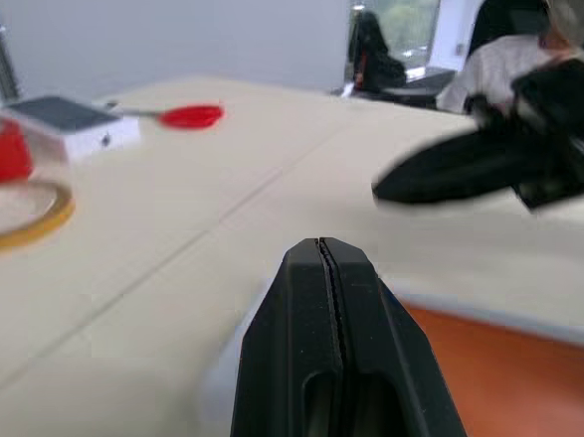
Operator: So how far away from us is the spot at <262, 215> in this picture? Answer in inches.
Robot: Close to 12.8 inches.
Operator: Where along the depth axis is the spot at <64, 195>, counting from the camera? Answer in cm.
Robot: About 33.0 centimeters from the camera.
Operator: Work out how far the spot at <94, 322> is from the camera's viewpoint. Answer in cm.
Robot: Depth: 22.0 centimeters.
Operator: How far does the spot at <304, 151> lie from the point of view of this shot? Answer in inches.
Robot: Approximately 17.8 inches.
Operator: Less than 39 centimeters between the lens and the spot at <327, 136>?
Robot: no
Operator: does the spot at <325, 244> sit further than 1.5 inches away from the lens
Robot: yes
